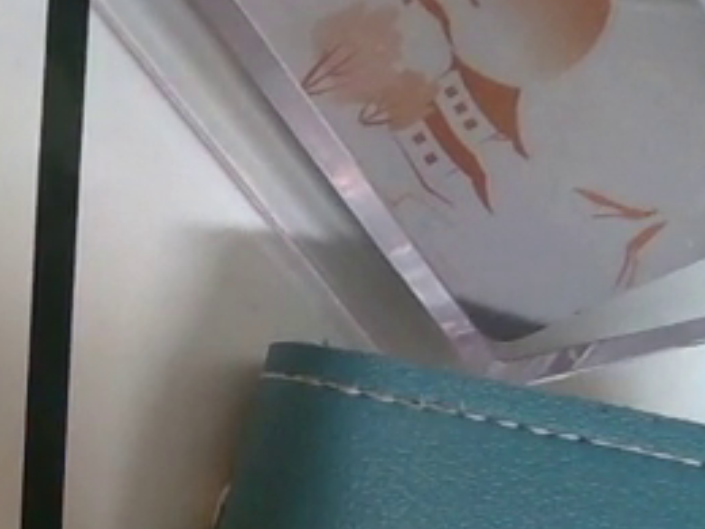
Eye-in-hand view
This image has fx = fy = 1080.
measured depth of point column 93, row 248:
9.2cm
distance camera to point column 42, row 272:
8.9cm
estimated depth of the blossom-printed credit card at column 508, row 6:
9.1cm
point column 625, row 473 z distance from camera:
10.0cm
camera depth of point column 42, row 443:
8.8cm
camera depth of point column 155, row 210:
9.7cm
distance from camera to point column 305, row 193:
10.6cm
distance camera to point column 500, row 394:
9.8cm
